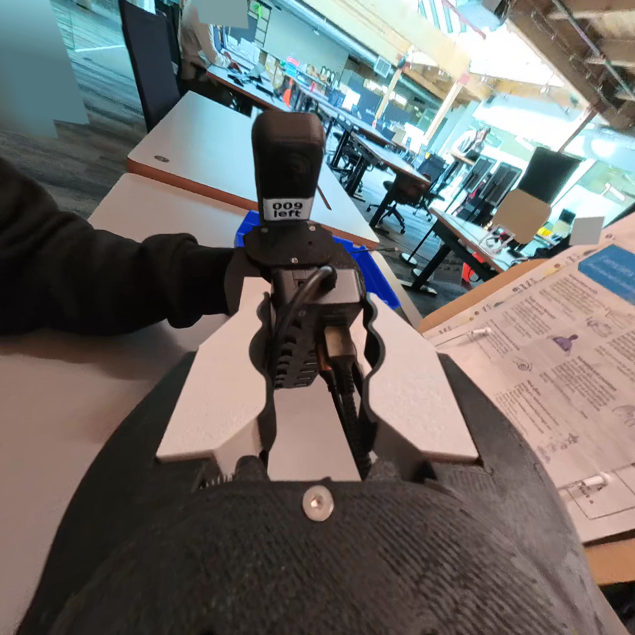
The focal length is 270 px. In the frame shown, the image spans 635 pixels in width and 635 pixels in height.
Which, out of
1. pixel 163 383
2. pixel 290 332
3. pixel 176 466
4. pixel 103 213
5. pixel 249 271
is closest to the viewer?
pixel 176 466

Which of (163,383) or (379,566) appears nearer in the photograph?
(379,566)

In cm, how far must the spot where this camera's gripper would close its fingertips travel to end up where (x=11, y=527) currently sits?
29.7

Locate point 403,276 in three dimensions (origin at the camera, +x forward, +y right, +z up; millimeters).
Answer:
(2799, 909, 426)

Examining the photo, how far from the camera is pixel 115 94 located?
3.149 m

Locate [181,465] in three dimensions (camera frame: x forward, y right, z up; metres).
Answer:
(0.059, -0.030, -0.033)

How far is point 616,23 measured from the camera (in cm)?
398.2

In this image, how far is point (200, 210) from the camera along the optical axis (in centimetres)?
64.8

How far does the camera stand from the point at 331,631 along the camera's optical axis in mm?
37

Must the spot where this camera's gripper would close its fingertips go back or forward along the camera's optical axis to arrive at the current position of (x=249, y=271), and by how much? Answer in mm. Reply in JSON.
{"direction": "forward", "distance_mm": 49}

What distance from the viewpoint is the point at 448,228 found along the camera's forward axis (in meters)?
2.144

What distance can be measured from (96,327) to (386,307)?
0.329 meters

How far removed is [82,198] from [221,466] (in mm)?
2295

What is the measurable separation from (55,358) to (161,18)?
148.2cm

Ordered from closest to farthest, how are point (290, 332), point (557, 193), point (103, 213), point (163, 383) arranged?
point (163, 383)
point (290, 332)
point (103, 213)
point (557, 193)

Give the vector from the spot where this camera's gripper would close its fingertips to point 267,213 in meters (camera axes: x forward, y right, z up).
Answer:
(0.064, -0.041, 0.070)

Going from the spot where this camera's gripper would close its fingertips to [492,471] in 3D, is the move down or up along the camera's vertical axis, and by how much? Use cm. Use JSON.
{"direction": "down", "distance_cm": 4.8}

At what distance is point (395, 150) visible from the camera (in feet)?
15.655

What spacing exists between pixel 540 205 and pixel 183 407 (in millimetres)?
2076

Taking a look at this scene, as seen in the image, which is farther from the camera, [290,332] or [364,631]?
[290,332]

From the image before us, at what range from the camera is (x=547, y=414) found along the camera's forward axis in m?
0.312

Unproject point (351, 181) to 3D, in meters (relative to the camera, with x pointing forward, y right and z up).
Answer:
(4.072, 0.518, 2.075)

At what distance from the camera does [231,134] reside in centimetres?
115.5

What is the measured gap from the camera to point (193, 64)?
8.428 feet

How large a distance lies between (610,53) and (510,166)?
4.787 m

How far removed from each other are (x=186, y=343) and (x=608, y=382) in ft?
1.689
